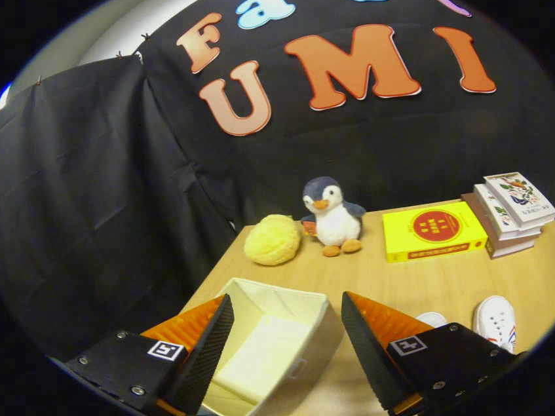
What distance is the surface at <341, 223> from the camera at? About 0.51 m
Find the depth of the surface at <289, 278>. About 0.53 m
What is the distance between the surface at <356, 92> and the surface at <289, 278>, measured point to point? About 0.63 m
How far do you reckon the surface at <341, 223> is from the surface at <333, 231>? About 0.03 m
